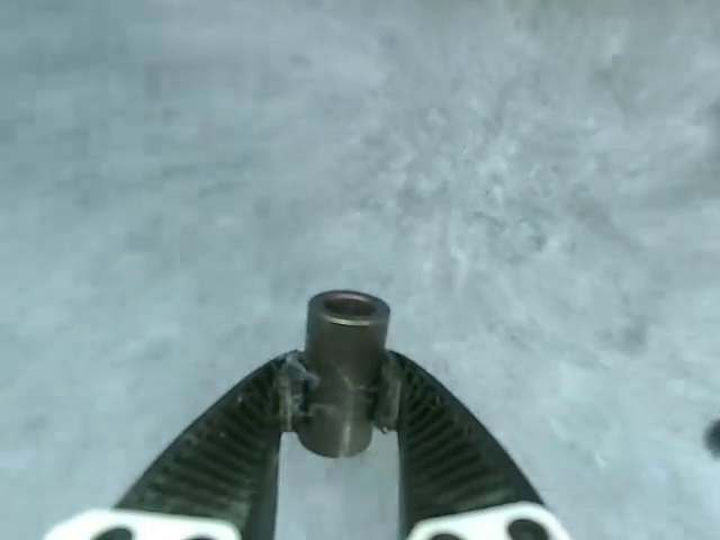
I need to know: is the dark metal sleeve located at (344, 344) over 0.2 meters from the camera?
no
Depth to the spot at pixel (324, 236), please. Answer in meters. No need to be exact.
~0.15 meters
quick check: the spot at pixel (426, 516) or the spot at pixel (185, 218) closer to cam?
the spot at pixel (426, 516)
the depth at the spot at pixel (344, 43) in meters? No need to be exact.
~0.13 meters
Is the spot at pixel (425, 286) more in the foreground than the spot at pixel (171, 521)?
no
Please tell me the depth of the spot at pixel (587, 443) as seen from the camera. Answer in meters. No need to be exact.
~0.17 meters
